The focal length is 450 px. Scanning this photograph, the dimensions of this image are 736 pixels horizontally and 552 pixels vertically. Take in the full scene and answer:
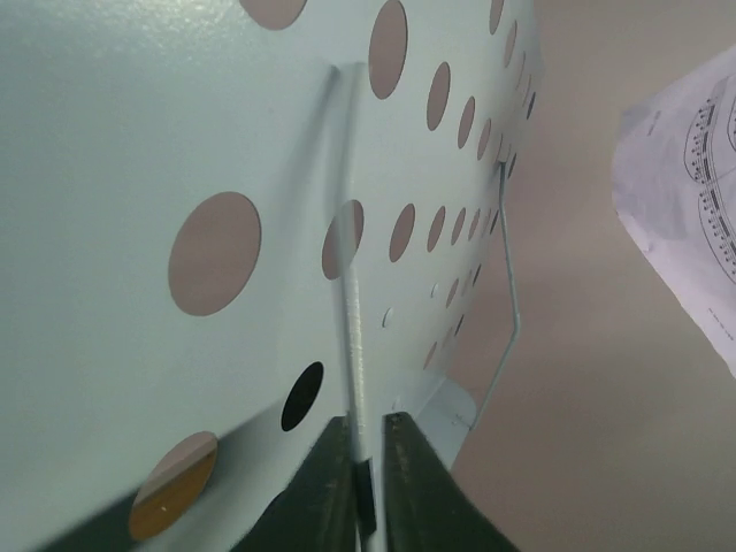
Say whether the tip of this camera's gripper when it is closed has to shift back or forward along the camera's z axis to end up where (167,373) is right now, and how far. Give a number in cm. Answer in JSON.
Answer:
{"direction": "back", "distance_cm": 3.6}

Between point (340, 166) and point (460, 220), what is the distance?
14.4cm

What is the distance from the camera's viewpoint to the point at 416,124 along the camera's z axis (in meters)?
0.118

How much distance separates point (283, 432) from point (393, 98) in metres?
0.079

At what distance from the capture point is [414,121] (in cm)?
11.6

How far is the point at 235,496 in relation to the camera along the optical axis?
9.1 centimetres

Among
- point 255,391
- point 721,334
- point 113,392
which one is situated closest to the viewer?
point 113,392

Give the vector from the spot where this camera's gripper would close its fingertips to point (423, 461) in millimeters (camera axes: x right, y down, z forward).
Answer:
(8, -6, -25)

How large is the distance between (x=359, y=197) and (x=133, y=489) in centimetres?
6.8

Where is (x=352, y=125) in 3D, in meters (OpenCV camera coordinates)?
(-0.003, -0.029, 0.085)

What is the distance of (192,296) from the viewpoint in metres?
0.061

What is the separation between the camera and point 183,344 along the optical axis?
61 millimetres

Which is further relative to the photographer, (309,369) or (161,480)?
(309,369)

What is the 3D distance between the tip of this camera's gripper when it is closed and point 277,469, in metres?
0.028

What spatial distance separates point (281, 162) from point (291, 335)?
0.036 meters

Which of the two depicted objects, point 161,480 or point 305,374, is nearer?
point 161,480

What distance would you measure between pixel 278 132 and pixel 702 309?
27.9 centimetres

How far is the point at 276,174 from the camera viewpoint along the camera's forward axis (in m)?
0.068

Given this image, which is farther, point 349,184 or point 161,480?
point 349,184

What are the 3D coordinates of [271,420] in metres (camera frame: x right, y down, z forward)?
(-0.020, 0.030, 0.095)

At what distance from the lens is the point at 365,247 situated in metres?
0.116

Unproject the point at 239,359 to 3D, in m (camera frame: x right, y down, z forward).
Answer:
(-0.021, 0.013, 0.075)

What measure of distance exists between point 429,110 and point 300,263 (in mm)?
66

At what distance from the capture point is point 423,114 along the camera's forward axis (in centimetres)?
12.1

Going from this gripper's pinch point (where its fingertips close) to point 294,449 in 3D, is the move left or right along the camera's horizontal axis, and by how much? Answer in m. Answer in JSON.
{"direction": "left", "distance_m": 0.019}

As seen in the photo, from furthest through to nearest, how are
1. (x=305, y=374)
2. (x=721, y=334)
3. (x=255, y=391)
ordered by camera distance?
(x=721, y=334), (x=305, y=374), (x=255, y=391)

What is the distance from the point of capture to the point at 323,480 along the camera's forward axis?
0.213 feet
